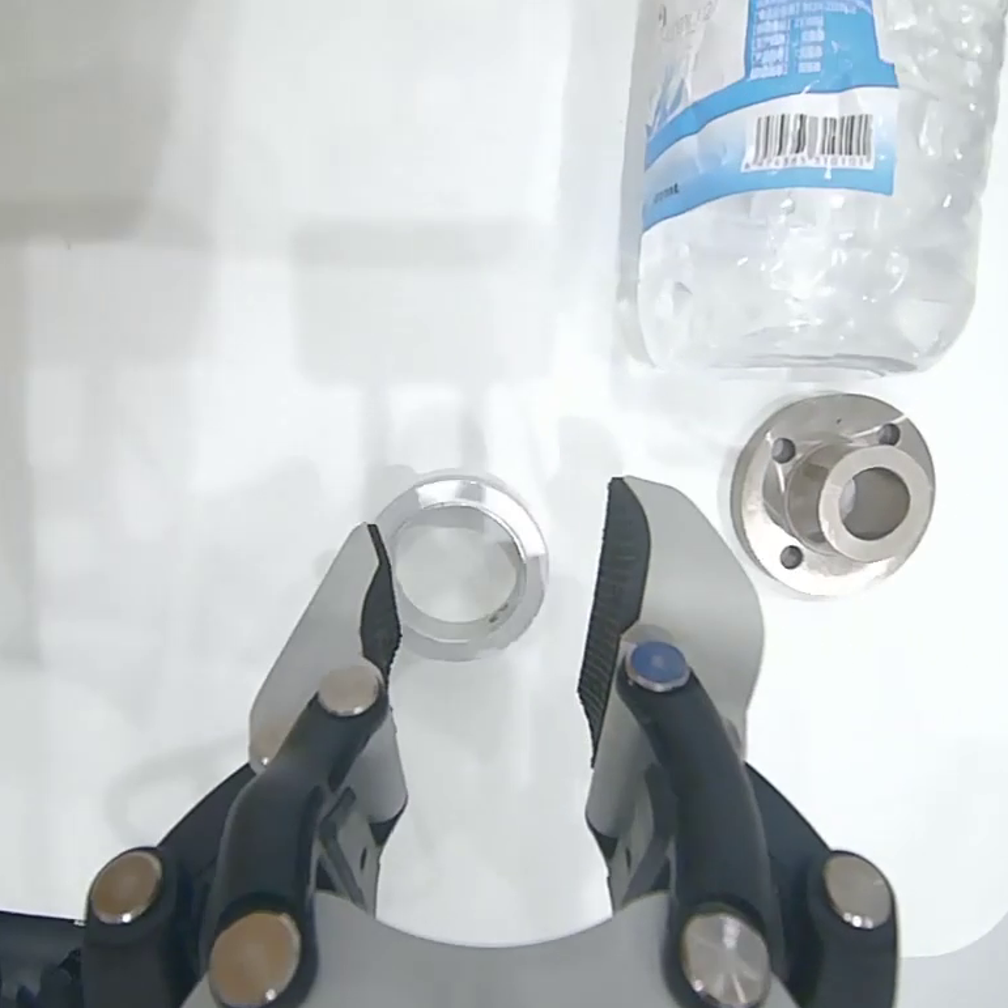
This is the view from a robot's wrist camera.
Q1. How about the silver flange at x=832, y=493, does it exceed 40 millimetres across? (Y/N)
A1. Y.

